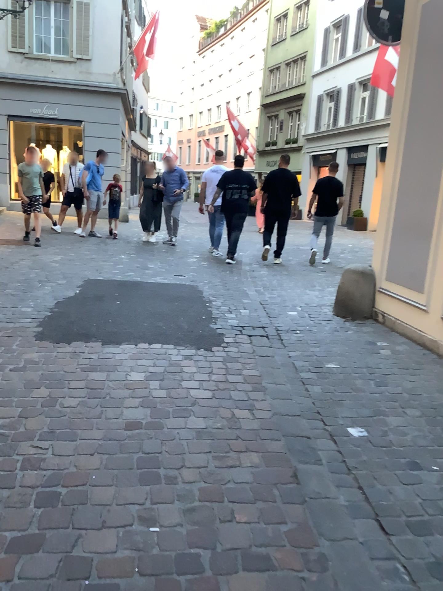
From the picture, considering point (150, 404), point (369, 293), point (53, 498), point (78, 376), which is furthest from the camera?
point (369, 293)

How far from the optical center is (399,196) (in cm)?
420

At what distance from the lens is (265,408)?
2729 millimetres

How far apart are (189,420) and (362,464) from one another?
0.86 meters

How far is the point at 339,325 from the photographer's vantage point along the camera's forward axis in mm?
4363

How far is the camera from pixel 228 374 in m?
3.18

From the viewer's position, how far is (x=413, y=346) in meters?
3.86

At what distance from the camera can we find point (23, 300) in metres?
4.50

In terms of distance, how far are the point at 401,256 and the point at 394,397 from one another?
162cm

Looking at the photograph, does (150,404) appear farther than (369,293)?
No

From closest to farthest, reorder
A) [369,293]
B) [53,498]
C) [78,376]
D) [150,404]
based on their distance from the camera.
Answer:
[53,498]
[150,404]
[78,376]
[369,293]

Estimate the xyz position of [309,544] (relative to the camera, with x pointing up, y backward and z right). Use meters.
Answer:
(-0.88, -1.70, 0.31)

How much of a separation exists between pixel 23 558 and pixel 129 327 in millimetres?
2450

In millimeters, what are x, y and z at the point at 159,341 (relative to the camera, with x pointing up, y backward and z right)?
(-392, -3672, -457)

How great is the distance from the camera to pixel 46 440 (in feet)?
7.23

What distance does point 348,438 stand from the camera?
2.46 m

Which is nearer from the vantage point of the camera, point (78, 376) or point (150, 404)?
point (150, 404)

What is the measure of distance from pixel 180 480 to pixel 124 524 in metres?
0.33

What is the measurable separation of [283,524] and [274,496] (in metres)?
0.16

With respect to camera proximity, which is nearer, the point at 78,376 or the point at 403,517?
the point at 403,517

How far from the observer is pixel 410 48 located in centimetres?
398

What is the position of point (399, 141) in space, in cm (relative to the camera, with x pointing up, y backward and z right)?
(125, -415, 150)

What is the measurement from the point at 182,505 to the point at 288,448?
68 cm
